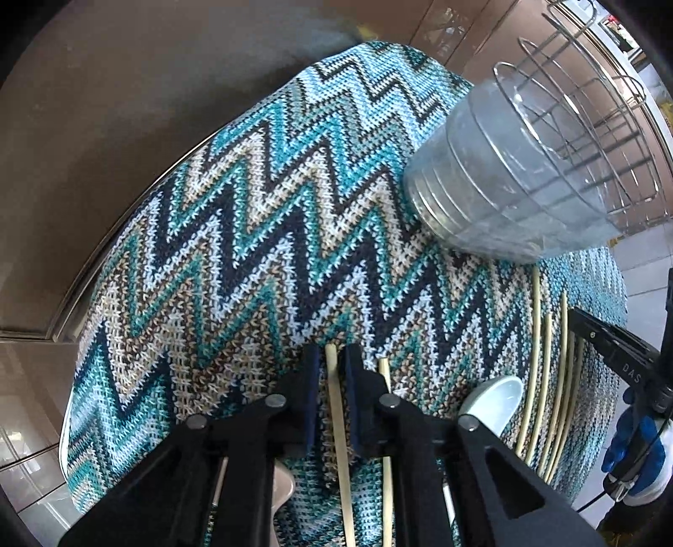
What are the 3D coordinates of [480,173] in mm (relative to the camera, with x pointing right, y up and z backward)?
(62, 46, -89)

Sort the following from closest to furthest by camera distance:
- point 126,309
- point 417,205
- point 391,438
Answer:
point 391,438
point 126,309
point 417,205

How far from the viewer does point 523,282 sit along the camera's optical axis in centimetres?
15.9

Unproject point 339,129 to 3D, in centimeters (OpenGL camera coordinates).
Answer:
(0.4, 10.0, -14.6)

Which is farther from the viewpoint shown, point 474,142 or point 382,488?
point 382,488

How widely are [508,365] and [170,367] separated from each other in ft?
0.676

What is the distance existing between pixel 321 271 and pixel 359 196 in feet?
0.162

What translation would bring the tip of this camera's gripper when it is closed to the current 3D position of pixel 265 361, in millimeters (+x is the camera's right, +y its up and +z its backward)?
(-31, -2, 16)

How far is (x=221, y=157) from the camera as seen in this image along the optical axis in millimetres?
126

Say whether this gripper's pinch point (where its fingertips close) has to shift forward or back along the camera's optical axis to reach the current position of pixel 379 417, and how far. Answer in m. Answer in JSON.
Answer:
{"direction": "back", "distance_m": 0.056}

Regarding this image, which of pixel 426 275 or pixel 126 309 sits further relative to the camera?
pixel 426 275

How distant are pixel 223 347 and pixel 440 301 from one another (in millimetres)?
118

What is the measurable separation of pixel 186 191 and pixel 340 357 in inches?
4.74

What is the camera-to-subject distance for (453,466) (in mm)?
56

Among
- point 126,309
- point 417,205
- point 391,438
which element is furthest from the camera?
point 417,205

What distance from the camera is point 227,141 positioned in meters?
0.129

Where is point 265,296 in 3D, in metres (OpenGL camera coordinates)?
(-0.032, -0.006, -0.120)

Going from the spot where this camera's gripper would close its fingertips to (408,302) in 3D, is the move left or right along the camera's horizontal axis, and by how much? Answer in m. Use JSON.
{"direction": "right", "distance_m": 0.041}

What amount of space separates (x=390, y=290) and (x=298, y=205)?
0.218ft

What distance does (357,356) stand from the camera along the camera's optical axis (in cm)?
10.9

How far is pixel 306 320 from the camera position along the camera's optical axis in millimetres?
122

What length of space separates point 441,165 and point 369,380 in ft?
0.337

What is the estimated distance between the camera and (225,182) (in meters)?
0.125

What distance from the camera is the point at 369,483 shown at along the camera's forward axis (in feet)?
0.366

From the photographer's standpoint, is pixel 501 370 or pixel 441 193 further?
pixel 501 370

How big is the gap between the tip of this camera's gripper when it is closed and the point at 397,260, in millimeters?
60

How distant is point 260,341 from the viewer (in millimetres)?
116
